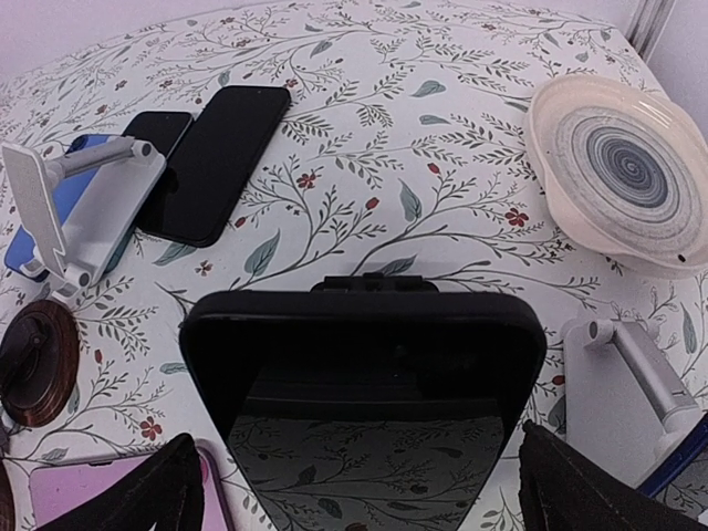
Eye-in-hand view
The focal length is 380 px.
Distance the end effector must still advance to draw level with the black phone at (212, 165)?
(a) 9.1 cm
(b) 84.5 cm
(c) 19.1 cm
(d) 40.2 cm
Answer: (c)
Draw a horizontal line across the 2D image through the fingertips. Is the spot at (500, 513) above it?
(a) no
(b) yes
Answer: (a)
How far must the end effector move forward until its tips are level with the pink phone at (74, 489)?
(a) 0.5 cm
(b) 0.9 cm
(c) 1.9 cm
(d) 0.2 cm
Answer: (c)
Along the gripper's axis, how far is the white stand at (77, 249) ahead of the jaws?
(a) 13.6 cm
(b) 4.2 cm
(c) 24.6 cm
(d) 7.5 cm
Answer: (a)
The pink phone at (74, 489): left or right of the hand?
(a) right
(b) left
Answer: (b)
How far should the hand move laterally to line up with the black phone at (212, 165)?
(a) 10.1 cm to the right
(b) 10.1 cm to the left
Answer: (b)
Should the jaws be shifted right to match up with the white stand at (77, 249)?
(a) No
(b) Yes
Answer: (a)
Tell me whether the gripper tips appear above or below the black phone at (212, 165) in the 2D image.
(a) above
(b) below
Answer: (b)
